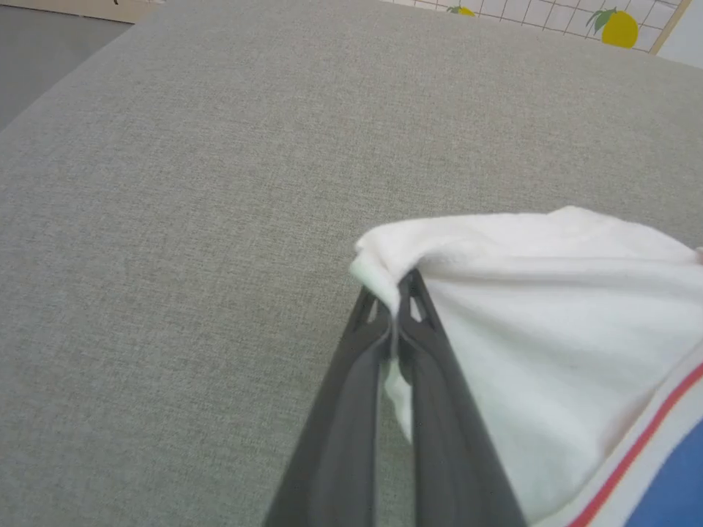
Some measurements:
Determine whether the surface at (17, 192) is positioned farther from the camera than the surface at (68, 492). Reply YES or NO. YES.
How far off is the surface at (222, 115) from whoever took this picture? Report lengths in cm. 23.7 cm.
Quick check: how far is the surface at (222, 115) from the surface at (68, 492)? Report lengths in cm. 21.0 cm.
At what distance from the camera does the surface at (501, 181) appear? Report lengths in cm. 20.7 cm.
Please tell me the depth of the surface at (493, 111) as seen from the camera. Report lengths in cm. 24.1 cm.
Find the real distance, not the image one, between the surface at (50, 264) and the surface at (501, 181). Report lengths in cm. 24.5 cm.
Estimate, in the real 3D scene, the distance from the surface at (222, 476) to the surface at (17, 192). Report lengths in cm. 19.9 cm.
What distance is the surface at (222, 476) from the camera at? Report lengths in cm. 14.5 cm.
